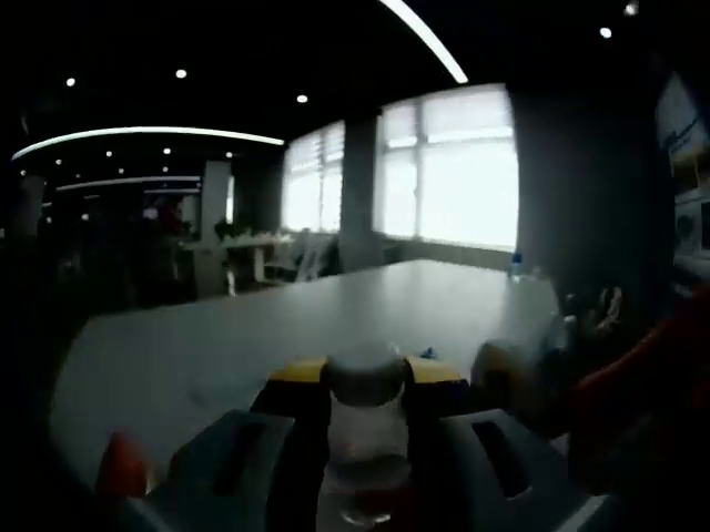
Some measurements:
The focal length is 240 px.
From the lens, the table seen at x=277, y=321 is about 0.70 m away.
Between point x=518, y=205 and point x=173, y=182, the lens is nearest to point x=518, y=205.
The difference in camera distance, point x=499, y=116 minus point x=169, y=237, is -0.27 m.
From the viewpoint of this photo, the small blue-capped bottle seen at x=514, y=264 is 1.44 m away.
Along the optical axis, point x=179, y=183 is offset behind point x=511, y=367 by 3.70 m.
